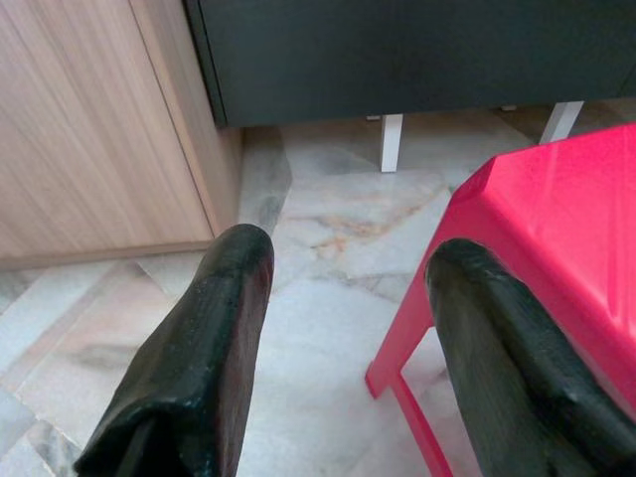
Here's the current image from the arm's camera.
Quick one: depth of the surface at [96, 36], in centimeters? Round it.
47 cm
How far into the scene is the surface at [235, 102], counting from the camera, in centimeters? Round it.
72 cm
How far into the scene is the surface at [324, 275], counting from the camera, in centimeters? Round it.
80 cm
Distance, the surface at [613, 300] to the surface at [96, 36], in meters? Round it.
0.56 m
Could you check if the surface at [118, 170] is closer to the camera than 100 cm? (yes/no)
Yes
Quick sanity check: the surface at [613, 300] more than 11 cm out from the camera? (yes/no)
Yes
